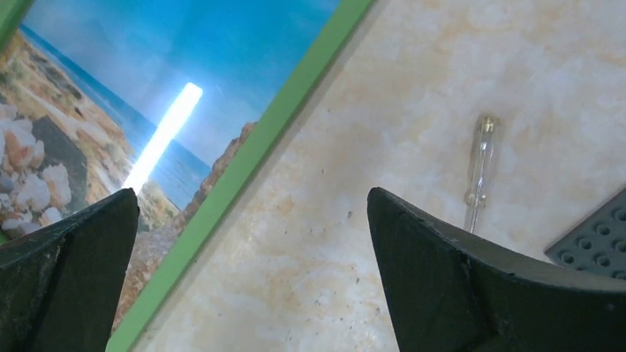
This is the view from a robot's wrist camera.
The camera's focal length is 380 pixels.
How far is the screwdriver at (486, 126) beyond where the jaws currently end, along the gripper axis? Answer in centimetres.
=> Roughly 13.1 centimetres ahead of the tips.
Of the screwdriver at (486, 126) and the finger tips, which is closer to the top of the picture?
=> The screwdriver at (486, 126) is nearer the top of the picture than the finger tips.
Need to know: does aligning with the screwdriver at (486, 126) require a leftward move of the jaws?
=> nope
